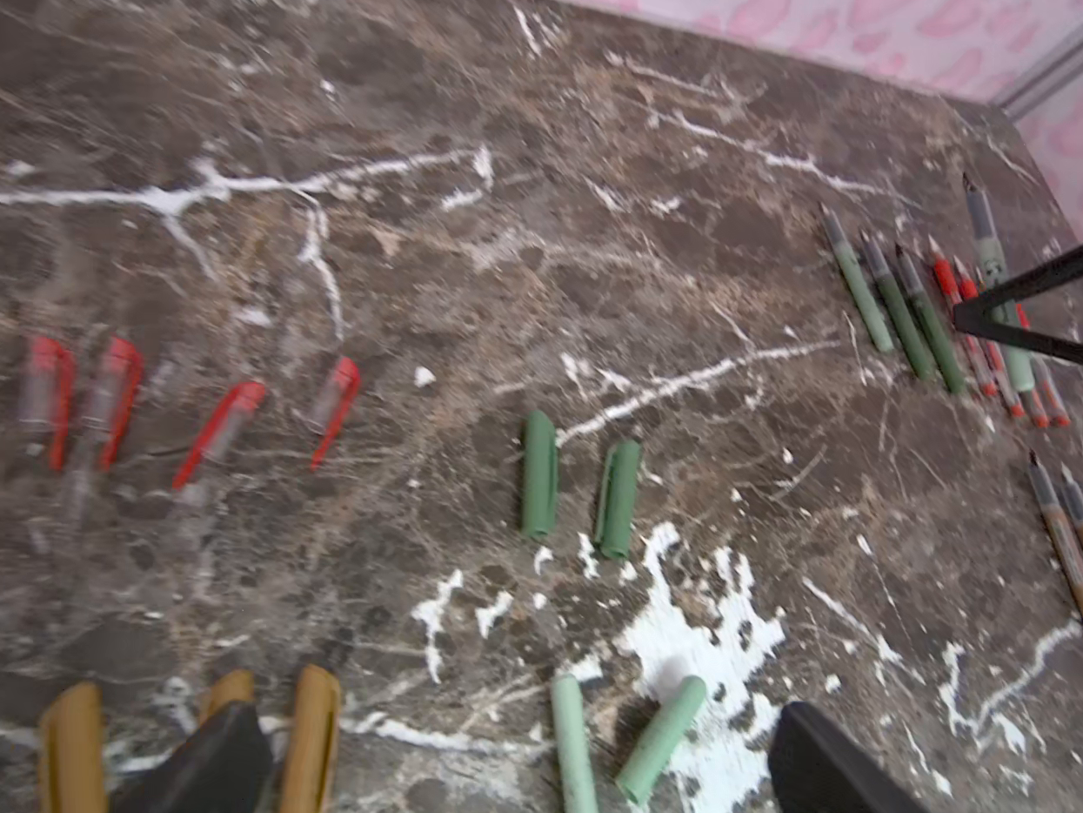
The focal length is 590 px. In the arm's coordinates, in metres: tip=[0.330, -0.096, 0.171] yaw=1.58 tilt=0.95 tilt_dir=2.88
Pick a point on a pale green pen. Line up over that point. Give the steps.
Pale green pen: pixel (873, 319)
Spot straight below the gripper: (360, 711)
Gap right in the image ≈ 0.347 m
Gap up in the image ≈ 0.239 m
Image right, in the arm's axes = (cos(yaw), sin(yaw)) = (cos(1.58), sin(1.58)) = (-0.009, 1.000)
Image up, in the arm's axes = (-sin(yaw), cos(yaw)) = (-1.000, -0.009)
Move = gap right × image right + gap up × image up = 0.347 × (-0.009, 1.000) + 0.239 × (-1.000, -0.009) = (-0.242, 0.345) m
New position = tip + move = (0.330, -0.096) + (-0.242, 0.345) = (0.088, 0.249) m
Distance to move = √((-0.242)² + 0.345²) = 0.421 m
Lined up to begin with (within 0.02 m)? 0.421 ≥ 0.02, so no
